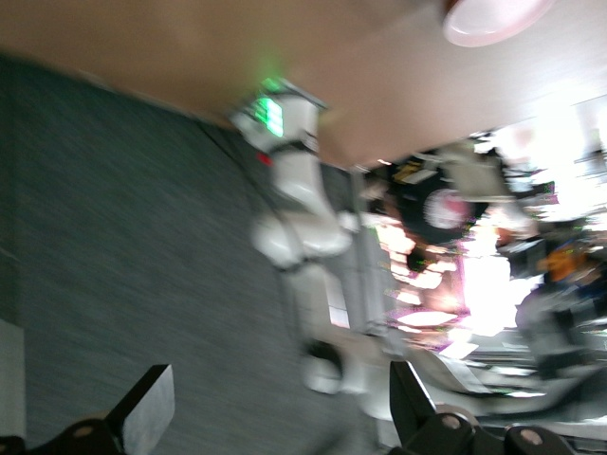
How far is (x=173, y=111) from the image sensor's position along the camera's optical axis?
951mm

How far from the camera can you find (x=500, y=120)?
4.165 feet

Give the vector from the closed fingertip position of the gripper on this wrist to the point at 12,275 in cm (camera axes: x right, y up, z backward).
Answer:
(-49.4, -1.3, -46.1)

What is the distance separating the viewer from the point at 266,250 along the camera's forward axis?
2.694ft

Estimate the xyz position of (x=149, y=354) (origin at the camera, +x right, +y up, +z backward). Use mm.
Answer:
(-343, -269, -797)

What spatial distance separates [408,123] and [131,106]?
823 millimetres

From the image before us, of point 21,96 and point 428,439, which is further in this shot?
point 21,96

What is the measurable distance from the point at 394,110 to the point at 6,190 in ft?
3.130

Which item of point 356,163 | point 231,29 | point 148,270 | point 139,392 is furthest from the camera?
point 356,163

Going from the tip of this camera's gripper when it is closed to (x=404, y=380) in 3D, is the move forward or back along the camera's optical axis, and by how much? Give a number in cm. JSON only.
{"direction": "back", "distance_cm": 3.3}

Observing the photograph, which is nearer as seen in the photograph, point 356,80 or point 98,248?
point 98,248

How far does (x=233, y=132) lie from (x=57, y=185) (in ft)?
1.742

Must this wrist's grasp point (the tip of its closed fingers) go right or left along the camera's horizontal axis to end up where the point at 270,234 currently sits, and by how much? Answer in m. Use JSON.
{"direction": "left", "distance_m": 0.068}

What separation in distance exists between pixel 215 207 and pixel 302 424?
28.80 inches

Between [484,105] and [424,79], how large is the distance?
0.318m

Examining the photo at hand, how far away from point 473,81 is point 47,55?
983 millimetres

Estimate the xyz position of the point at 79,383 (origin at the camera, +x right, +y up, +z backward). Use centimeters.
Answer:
(-42.2, -28.2, -67.5)

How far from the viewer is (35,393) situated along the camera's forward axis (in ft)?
2.033

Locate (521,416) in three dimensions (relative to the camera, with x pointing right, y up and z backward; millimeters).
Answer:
(259, -224, -440)

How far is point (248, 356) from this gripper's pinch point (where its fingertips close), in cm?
92.8

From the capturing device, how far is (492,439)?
10.3 centimetres

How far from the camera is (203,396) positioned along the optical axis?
34.92 inches

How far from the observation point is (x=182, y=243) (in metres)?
0.923

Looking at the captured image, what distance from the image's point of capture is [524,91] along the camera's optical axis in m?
1.066

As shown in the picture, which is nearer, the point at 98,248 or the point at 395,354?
the point at 395,354

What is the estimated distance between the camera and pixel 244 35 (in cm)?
69.6

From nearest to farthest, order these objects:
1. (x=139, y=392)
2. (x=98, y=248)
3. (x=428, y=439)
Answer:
(x=428, y=439), (x=139, y=392), (x=98, y=248)
